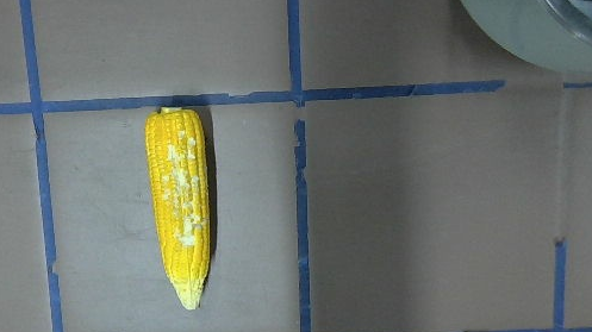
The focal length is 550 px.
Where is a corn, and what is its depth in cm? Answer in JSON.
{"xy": [175, 150], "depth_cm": 45.6}
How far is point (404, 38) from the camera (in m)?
0.485
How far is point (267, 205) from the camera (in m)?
0.510
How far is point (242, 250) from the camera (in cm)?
51.8
